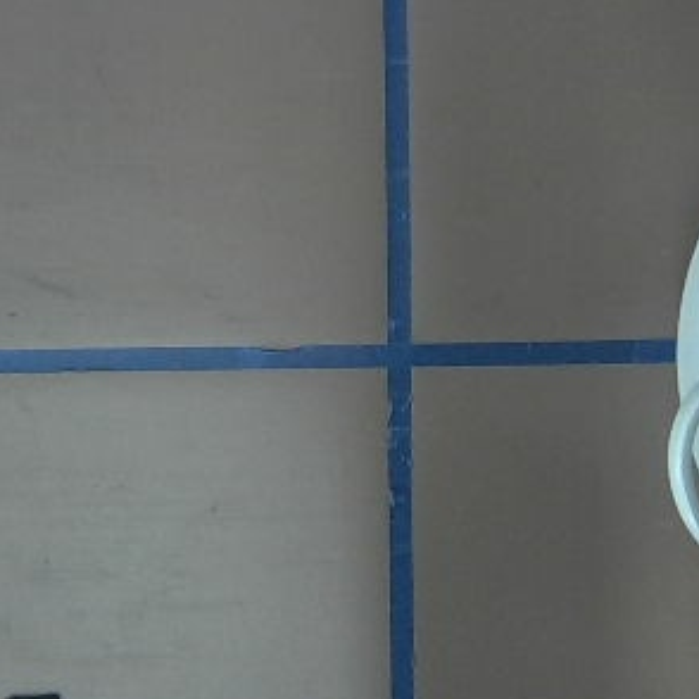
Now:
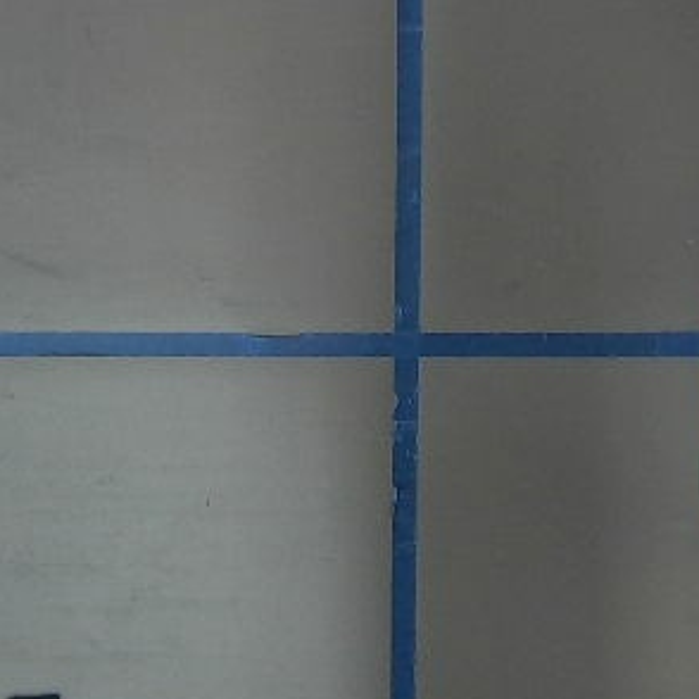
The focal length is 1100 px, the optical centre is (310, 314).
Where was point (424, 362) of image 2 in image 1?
[416, 371]
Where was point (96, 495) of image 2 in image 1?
[108, 503]
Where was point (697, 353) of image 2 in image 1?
[670, 357]
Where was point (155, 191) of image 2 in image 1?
[162, 216]
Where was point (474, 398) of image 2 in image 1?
[463, 405]
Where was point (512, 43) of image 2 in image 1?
[491, 74]
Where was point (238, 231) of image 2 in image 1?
[240, 252]
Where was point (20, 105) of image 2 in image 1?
[36, 138]
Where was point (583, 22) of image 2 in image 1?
[557, 54]
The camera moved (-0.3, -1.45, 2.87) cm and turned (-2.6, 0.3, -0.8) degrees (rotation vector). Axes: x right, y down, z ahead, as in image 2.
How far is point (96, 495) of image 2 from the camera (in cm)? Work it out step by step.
In image 1: (108, 503)
Lens distortion: small
With the camera's turn undone = (108, 503) rotated by (2.6, -0.3, 0.8) degrees = (101, 449)
Shift in y = 449 - 495 = -46 px
Pixels from centre = 449 - 314 = 135 px
Depth = (focal length * move down - pixels from centre * move ahead) / shift = (1100 * (-1.45) - 135 * 2.87) / (-46) = (-1595 - 387.45) / (-46) = -1982.45 / (-46) = 43.1 cm
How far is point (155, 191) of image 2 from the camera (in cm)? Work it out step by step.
In image 1: (162, 216)
Lens distortion: small
With the camera's turn undone = (162, 216) rotated by (2.6, -0.3, 0.8) degrees = (157, 163)
Shift in y = 163 - 191 = -28 px
Pixels from centre = 163 - 314 = -151 px
Depth = (focal length * move down - pixels from centre * move ahead) / shift = (1100 * (-1.45) - (-151) * 2.87) / (-28) = (-1595 - (-433.37)) / (-28) = -1161.63 / (-28) = 41.5 cm
